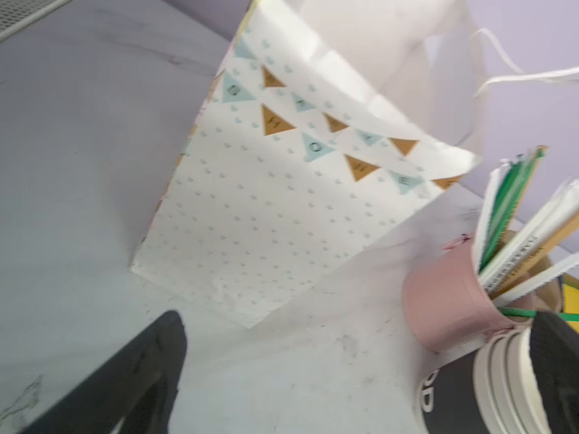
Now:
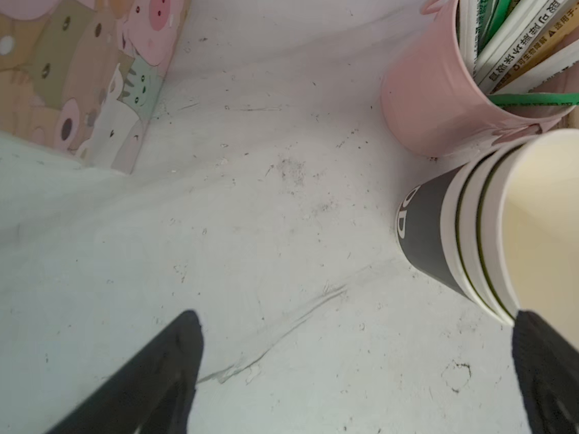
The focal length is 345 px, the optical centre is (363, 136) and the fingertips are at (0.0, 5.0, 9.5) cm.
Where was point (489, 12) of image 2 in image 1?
[480, 256]
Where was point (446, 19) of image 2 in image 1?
[464, 255]
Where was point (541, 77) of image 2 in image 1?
[509, 299]
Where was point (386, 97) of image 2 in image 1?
[407, 299]
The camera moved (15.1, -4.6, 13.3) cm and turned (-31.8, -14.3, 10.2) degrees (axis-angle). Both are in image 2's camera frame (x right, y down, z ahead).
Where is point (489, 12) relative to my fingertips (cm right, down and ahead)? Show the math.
Same point in image 1: (480, 256)
Lens distortion: small
Corrected for the turn = (480, 256) rotated by (31.8, 14.3, -10.2) degrees = (590, 27)
Shift in x = 590 - 489 = 101 px
Pixels from centre = 590 - 363 = 227 px
Depth = (focal length · move right - pixels from centre · move ahead) / shift = (345 · 15.1 - 227 · 13.3) / 101 = (5209.5 - 3019.1) / 101 = 2190.4 / 101 = 21.7 cm
Right of the camera ≈ 8.0 cm
Down from the camera ≈ -7.3 cm
From the fingertips = (right, down, depth) - fingertips = (8.0, -7.3, 21.7) - (0.0, 5.0, 9.5) = (8.0, -12.3, 12.2) cm
Is that point where the fingertips would close? no
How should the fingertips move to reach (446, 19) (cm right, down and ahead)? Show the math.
Same point in image 1: (464, 255)
Lens distortion: small
Corrected for the turn = (464, 255) rotated by (31.8, 14.3, -10.2) degrees = (570, 30)
Shift in x = 570 - 446 = 124 px
Pixels from centre = 570 - 363 = 207 px
Depth = (focal length · move right - pixels from centre · move ahead) / shift = (345 · 15.1 - 207 · 13.3) / 124 = (5209.5 - 2753.1) / 124 = 2456.4 / 124 = 19.8 cm
Right of the camera ≈ 4.8 cm
Down from the camera ≈ -6.3 cm
From the fingertips = (right, down, depth) - fingertips = (4.8, -6.3, 19.8) - (0.0, 5.0, 9.5) = (4.8, -11.3, 10.3) cm
Is that point where the fingertips would close? no
